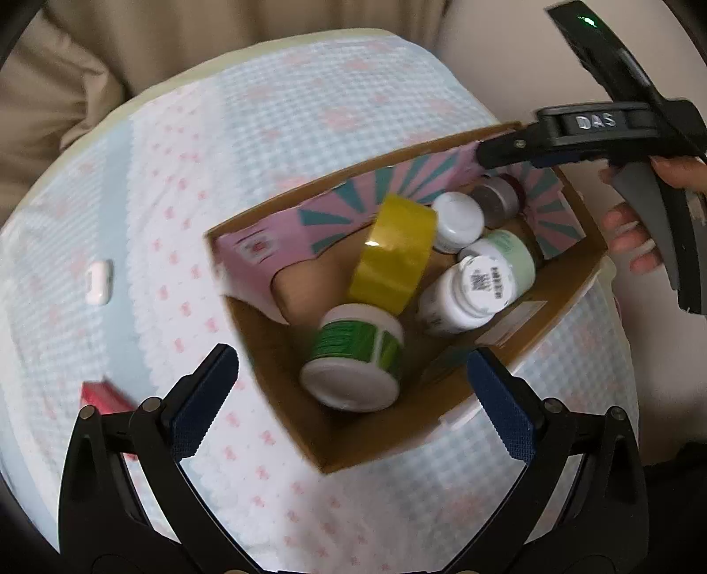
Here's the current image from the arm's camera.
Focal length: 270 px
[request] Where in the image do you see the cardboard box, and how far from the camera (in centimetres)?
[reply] (380,446), 13.3 cm
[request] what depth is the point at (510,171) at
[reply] 26.5 cm
